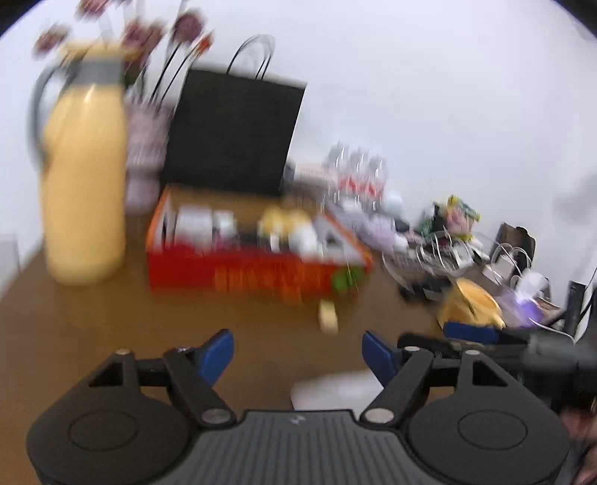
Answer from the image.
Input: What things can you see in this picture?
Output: There is a thermos jug, a vase of flowers, a black paper bag, an open box of small items, plastic bottles, white cables and a black gripper on a brown table.
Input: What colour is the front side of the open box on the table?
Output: The front of the box is red.
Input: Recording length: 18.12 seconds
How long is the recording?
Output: 18.12 seconds
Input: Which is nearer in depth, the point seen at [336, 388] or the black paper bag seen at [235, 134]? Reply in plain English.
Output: The point seen at [336, 388] is nearer the lens.
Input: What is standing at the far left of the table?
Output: It is a tall jug with a handle.
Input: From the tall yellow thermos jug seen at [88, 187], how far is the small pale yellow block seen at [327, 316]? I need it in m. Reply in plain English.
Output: Around 0.353 m.
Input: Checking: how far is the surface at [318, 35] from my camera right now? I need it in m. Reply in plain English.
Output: Its depth is about 0.492 m.
